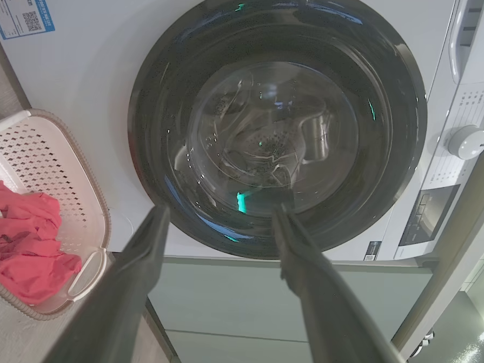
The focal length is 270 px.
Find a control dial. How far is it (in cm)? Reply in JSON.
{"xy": [468, 141], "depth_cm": 41.6}
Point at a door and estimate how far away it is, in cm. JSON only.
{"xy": [163, 101], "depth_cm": 42.2}
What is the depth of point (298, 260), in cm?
8.1
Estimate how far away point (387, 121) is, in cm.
40.4
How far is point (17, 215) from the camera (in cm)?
41.9
